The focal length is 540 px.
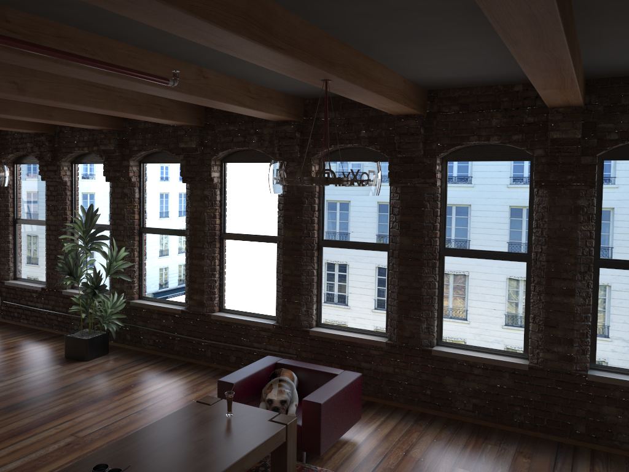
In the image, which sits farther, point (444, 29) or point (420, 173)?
point (420, 173)

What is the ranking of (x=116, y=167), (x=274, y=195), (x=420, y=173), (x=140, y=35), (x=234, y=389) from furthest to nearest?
1. (x=116, y=167)
2. (x=274, y=195)
3. (x=420, y=173)
4. (x=234, y=389)
5. (x=140, y=35)

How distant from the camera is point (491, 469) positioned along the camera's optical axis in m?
4.62

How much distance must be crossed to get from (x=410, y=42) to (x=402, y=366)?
3544 millimetres

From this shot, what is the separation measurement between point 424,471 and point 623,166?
3.26 m

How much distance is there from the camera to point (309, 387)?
17.3ft

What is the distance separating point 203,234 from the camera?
7.14 metres

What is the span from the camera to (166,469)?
3.47m

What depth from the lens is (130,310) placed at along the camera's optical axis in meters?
7.89

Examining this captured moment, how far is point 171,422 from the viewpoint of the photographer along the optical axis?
415 centimetres

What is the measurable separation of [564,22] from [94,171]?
737 cm

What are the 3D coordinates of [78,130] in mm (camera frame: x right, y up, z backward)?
(-3545, 1204, -8167)

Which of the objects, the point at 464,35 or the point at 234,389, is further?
the point at 234,389

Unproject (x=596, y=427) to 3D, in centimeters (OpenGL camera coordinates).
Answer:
(260, -200, -502)

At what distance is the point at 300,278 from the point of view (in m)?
6.46

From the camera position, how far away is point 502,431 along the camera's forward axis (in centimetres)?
536

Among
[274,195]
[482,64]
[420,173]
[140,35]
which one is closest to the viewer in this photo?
[140,35]

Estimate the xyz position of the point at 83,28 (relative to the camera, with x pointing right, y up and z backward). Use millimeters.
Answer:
(-1536, 1210, -3614)

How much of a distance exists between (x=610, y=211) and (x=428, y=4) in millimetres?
3182

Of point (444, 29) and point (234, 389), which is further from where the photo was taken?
point (234, 389)

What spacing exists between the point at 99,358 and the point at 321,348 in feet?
10.4

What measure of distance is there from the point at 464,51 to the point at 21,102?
5105mm

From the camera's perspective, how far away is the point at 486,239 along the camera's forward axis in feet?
18.4
